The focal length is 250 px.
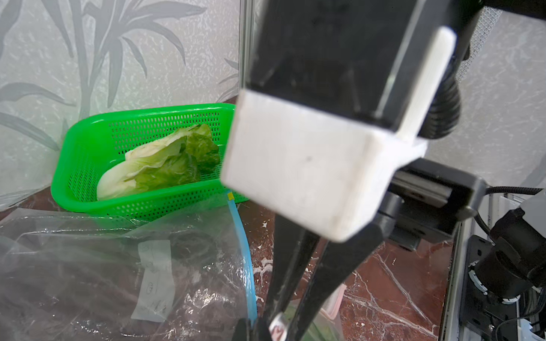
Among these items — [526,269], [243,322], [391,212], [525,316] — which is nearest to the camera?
[243,322]

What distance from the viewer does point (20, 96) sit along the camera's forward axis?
0.430m

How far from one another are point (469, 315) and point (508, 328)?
52 mm

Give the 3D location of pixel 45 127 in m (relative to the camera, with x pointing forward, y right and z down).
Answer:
(0.478, -0.456, -0.080)

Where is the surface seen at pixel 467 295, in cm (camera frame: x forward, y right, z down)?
(41.6, 31.0, 19.0)

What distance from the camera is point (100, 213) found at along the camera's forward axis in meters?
0.372

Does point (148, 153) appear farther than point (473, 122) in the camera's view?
No

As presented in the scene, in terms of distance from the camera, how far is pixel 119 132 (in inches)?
21.34

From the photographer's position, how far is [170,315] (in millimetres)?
334

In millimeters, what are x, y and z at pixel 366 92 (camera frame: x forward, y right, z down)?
(42, 15, -12)

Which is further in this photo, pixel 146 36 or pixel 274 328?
pixel 146 36

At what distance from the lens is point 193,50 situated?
0.718 m

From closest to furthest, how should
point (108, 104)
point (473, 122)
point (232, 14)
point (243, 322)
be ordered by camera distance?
1. point (243, 322)
2. point (108, 104)
3. point (473, 122)
4. point (232, 14)

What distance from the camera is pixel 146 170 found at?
1.248ft

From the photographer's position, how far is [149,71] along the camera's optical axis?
24.77 inches

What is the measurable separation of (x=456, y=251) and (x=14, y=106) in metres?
0.855

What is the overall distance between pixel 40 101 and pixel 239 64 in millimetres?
592

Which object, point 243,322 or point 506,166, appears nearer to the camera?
point 243,322

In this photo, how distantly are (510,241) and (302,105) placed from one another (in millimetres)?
475

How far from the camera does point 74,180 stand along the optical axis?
0.404 m

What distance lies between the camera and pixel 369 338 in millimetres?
356

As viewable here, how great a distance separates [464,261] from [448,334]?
0.153m

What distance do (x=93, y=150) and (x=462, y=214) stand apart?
605 mm
